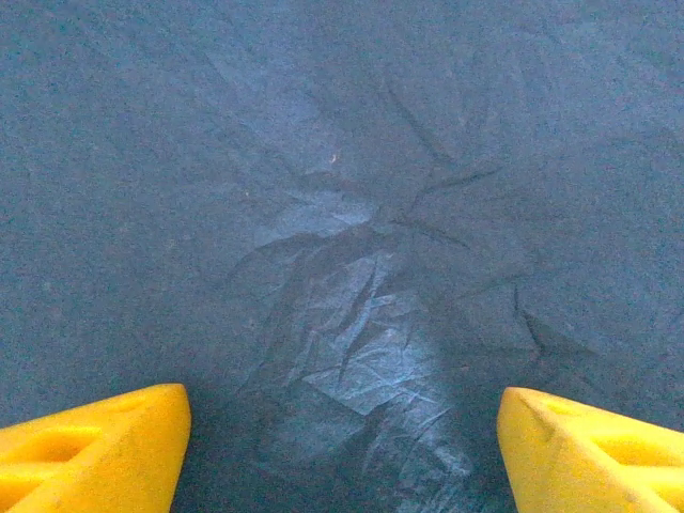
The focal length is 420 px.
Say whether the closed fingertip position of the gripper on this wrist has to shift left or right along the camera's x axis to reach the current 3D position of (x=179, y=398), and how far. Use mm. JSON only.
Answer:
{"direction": "left", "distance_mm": 36}

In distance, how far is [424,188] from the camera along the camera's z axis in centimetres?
10.5

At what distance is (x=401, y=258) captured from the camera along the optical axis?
0.102 metres

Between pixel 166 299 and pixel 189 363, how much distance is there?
0.016m

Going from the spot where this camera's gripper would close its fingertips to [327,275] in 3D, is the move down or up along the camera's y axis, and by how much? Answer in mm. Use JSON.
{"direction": "up", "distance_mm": 29}

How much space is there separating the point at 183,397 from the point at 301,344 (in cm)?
2.8

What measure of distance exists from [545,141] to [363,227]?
51mm

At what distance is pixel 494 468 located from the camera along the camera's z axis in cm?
9.4

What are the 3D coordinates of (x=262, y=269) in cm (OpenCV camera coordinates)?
(-1.8, 0.3, 9.9)

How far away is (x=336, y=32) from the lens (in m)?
0.109

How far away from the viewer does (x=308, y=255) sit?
101mm

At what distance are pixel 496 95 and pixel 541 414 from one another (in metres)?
0.077

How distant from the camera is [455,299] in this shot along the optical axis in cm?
10.0

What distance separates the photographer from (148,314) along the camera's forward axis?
95 millimetres

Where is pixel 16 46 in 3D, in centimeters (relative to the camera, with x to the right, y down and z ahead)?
(-7.9, -5.1, 10.2)

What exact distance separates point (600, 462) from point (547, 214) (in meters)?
0.059

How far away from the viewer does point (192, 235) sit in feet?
0.324

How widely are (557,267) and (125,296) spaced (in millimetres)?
101

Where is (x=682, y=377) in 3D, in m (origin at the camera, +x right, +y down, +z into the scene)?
(0.078, 0.027, 0.094)

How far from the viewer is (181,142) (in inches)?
3.98

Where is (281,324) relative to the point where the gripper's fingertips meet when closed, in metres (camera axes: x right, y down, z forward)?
(-0.015, -0.018, 0.004)

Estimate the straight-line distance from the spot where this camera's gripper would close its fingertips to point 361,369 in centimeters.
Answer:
0.9
